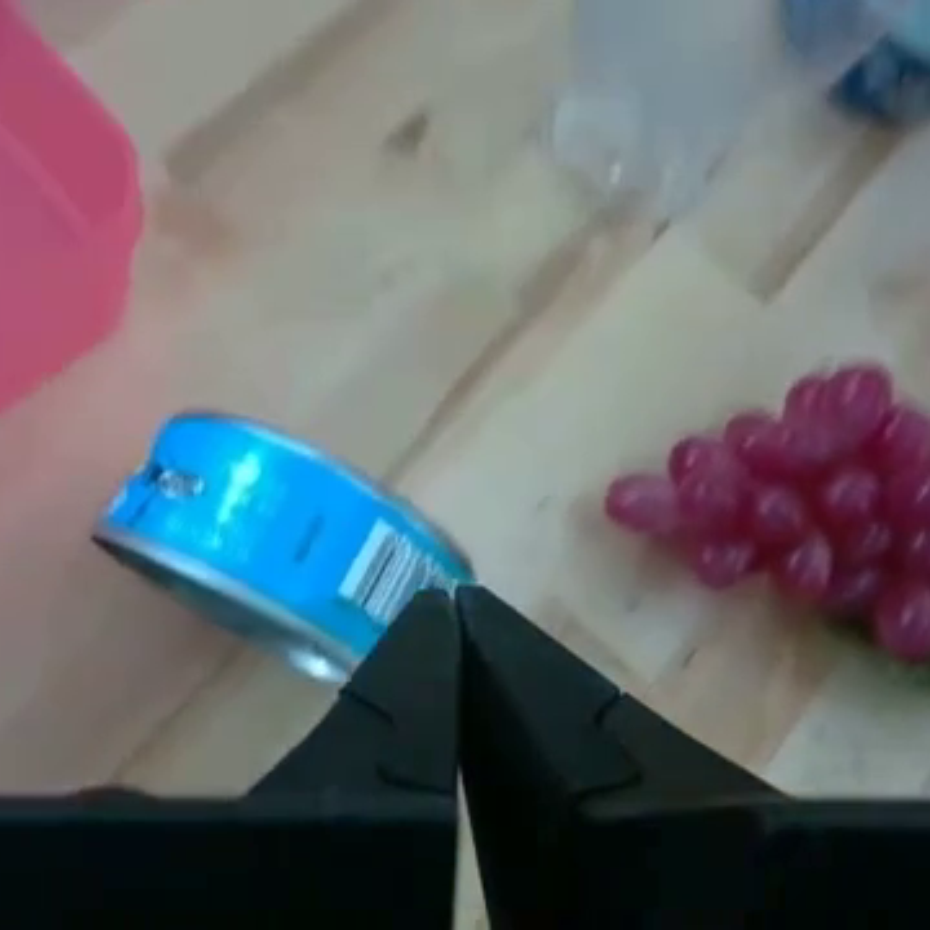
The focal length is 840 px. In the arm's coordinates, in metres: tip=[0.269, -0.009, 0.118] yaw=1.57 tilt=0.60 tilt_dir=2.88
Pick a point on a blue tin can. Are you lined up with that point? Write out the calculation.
Blue tin can: at (277, 538)
Going straight down, the gripper lands at: (336, 644)
Gap right in the image ≈ -0.021 m
Gap up in the image ≈ 0.017 m
Image right, in the arm's axes = (cos(yaw), sin(yaw)) = (cos(1.57), sin(1.57)) = (0.001, 1.000)
Image up, in the arm's axes = (-sin(yaw), cos(yaw)) = (-1.000, 0.001)
Move = gap right · image right + gap up · image up = -0.021 · (0.001, 1.000) + 0.017 · (-1.000, 0.001) = (-0.017, -0.021) m
Goal = tip + move = (0.269, -0.009) + (-0.017, -0.021) = (0.252, -0.030) m
Distance to move = √((-0.017)² + (-0.021)²) = 0.027 m
Lined up (within 0.02 m)? 0.027 ≥ 0.02, so no
